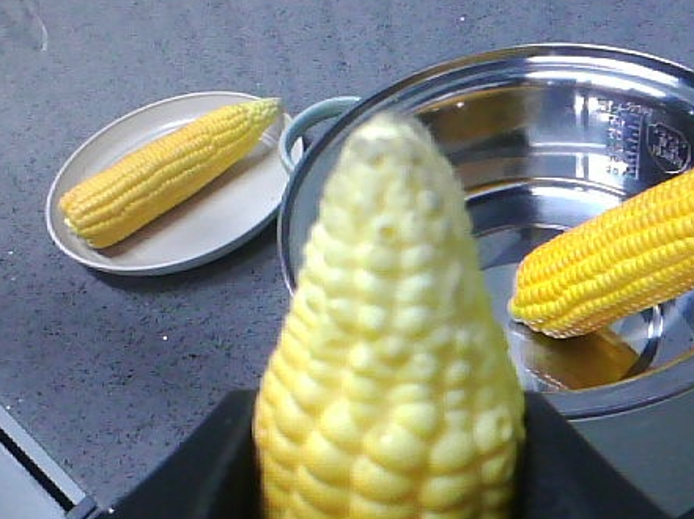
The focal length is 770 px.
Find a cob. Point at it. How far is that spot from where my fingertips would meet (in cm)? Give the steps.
Where the fingertips would meet: pixel (386, 447), depth: about 12.0 cm
Cob: pixel (384, 420), depth: about 8.9 cm
Ahead = object depth - fingertip depth = 8.9 - 12.0 = -3.1 cm
Right of the fingertips: about 0.0 cm
Down from the fingertips: about -1.1 cm
Total distance = sqrt(ahead^2 + right^2 + down^2) = sqrt((-3.1)^2 + 0.0^2 + (-1.1)^2) = 3.3 cm
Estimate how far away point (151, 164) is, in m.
0.550
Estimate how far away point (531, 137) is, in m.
0.449
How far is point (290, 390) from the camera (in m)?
0.094
